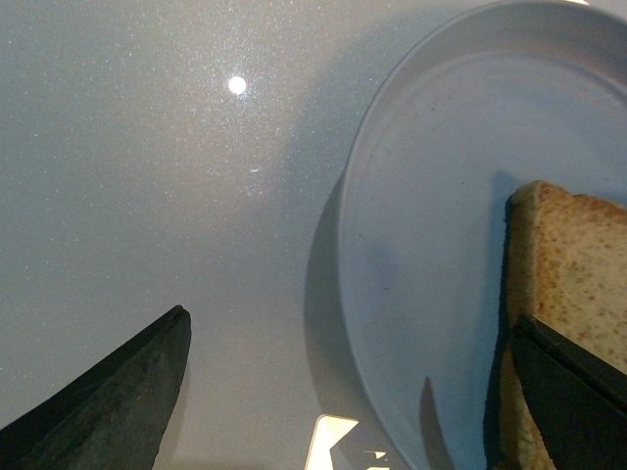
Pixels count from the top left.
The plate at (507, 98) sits 0.166 metres from the camera.
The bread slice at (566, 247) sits 0.141 metres from the camera.
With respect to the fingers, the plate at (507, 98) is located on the right.
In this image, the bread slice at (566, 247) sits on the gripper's right.
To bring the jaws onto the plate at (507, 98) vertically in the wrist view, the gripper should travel 0.039 metres up.
